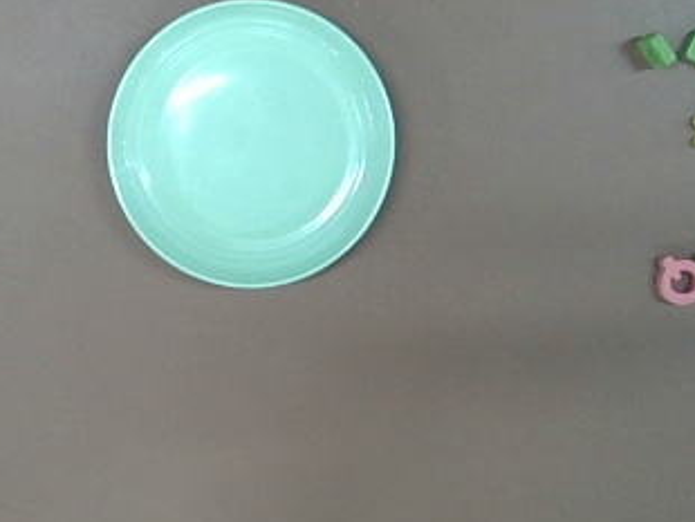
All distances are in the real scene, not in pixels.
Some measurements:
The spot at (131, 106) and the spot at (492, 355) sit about 0.320 metres from each other.
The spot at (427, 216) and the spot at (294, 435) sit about 0.193 metres from each other.
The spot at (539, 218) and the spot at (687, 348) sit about 0.147 metres from each other.
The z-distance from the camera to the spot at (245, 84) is 0.613 metres.
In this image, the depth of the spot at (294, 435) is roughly 0.664 metres.
